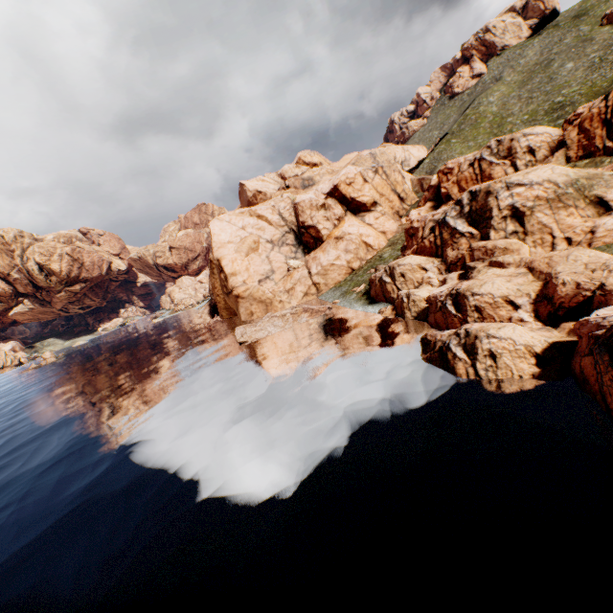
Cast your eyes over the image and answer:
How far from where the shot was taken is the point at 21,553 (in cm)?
1461

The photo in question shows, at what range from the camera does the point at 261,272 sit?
58.7 meters

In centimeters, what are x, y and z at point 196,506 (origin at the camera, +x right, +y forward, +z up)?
(-498, 1393, -908)

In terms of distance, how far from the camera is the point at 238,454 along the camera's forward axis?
54.6 feet

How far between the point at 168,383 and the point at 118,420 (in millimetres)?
6308

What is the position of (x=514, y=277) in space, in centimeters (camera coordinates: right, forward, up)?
(1419, 2088, 199)

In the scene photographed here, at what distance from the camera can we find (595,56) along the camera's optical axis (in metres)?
65.2

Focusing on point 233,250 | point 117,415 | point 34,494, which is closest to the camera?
point 34,494

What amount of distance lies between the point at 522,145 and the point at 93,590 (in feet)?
204

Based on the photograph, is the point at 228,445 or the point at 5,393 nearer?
the point at 228,445

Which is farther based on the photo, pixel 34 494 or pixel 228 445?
pixel 34 494

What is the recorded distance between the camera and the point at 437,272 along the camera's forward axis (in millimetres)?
29953

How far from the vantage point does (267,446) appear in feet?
54.1

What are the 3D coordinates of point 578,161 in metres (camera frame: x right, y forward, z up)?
(33.72, 38.06, 18.02)

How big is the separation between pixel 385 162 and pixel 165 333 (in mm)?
60641

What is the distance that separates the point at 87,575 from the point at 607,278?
27.0m

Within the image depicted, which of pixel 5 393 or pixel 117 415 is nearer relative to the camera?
pixel 117 415

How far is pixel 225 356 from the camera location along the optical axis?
35.6 metres

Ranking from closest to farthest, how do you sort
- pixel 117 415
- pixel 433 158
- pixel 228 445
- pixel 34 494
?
pixel 228 445
pixel 34 494
pixel 117 415
pixel 433 158

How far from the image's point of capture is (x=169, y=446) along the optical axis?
1984 centimetres

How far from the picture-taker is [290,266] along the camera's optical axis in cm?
5919

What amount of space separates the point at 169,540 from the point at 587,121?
191ft

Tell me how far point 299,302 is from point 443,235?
27.7 metres
